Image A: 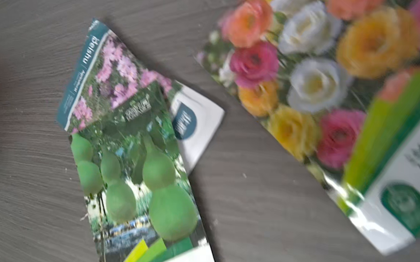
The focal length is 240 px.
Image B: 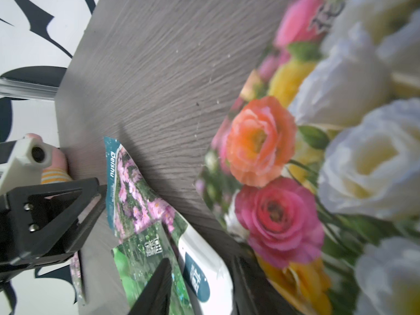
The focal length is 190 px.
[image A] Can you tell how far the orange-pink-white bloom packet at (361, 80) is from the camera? 6.0 in
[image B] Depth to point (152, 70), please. 5.5 in
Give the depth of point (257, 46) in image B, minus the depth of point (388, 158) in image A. -2.4 in
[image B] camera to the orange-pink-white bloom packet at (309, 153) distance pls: 2.5 in
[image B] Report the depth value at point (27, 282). 18.5 in
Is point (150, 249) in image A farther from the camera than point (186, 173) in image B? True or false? true
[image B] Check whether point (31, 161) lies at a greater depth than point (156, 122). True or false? true
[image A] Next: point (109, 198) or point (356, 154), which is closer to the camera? point (356, 154)
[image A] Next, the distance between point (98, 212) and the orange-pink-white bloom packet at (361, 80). 9.1 in
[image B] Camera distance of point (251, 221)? 3.3 in
